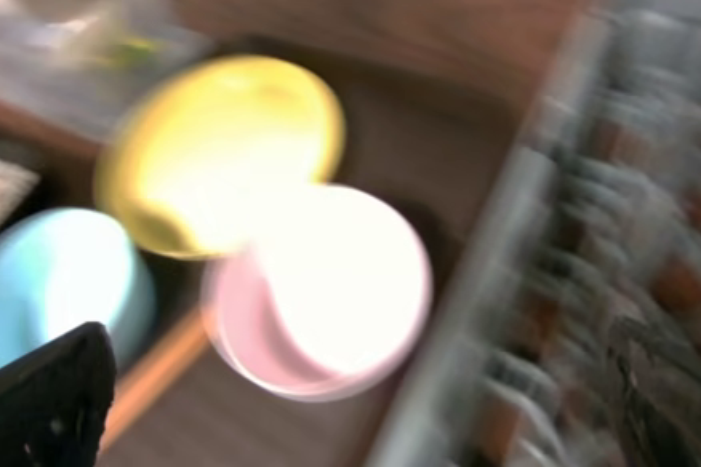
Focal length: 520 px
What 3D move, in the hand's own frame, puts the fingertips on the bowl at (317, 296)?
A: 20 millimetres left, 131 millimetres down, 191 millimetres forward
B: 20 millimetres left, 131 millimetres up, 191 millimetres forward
A
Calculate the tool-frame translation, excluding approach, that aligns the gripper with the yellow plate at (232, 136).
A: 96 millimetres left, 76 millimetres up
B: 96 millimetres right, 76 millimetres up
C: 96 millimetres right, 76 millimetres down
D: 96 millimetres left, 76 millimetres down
D
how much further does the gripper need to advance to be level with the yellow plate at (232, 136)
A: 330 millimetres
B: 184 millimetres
A
